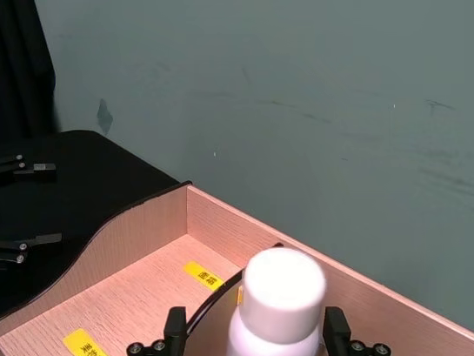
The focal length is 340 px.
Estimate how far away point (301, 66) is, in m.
0.372
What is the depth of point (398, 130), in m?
0.326
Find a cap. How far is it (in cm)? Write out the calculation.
Position in the image: (285, 285)
Edges: (272, 342), (291, 248)
Span in pixels = √((291 - 272)² + (342 - 248)²) = 96 px
Actual span ≈ 4.0 cm
Distance from the camera = focal length · actual span / span in pixels = 340 · 4.0 / 96 = 14.2 cm
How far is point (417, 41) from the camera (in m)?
0.288
